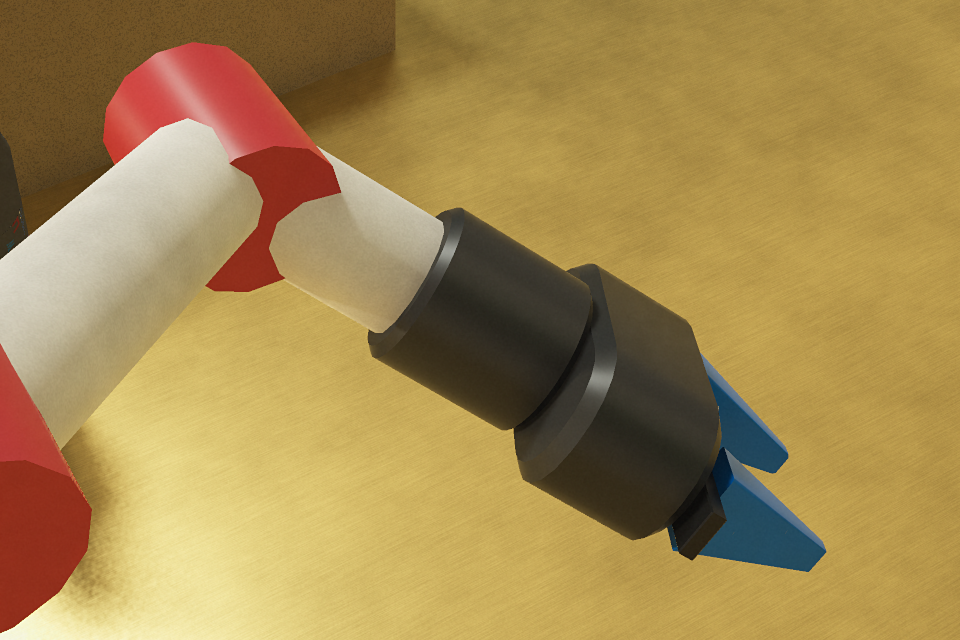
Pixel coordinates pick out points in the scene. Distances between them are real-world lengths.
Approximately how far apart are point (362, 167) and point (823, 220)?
0.24m

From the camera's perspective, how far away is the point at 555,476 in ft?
1.64

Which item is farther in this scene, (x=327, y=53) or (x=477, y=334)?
(x=327, y=53)

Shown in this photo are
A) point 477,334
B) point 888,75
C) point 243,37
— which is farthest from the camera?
point 888,75

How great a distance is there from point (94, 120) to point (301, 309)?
157 millimetres

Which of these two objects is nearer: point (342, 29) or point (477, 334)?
point (477, 334)

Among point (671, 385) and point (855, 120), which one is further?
point (855, 120)

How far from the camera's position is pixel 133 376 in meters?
0.75

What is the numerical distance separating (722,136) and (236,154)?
0.47 metres

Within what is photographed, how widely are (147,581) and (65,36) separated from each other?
0.28 meters

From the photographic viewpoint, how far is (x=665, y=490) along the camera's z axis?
50.2 centimetres

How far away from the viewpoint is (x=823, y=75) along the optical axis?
938 millimetres

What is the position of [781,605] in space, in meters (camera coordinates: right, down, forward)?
(0.124, 0.118, 0.669)

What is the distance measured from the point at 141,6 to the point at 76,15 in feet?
0.12

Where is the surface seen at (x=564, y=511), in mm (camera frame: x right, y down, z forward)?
(36, 83, 700)

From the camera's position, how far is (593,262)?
2.673 ft

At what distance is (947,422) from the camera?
29.36 inches

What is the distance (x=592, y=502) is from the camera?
507mm

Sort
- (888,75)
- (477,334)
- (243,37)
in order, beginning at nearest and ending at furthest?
(477,334) < (243,37) < (888,75)

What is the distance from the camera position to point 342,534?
68.6cm

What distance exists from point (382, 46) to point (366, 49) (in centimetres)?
1.1

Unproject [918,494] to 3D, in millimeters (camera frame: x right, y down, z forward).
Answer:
(193, 77, 714)

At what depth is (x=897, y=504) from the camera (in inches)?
27.94
